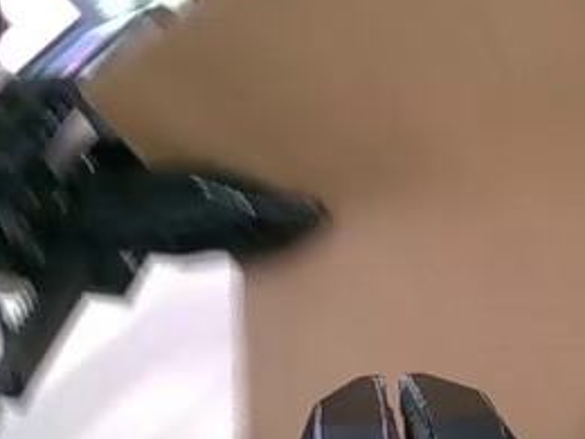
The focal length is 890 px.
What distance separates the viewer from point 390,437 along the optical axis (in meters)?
0.077

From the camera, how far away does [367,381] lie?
0.286 feet

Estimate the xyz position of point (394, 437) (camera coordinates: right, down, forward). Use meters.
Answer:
(0.009, 0.019, 0.078)

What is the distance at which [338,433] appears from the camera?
0.252ft

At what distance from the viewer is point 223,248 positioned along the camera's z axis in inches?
8.83

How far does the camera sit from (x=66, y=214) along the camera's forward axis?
0.816ft

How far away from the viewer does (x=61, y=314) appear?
276mm

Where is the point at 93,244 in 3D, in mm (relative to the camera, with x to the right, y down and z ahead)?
(-54, 7, 248)

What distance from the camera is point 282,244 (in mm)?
216

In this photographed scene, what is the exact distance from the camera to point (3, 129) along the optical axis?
0.806 feet

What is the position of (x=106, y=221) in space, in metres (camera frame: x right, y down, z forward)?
(-0.049, 0.001, 0.240)

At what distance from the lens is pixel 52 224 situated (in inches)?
9.89
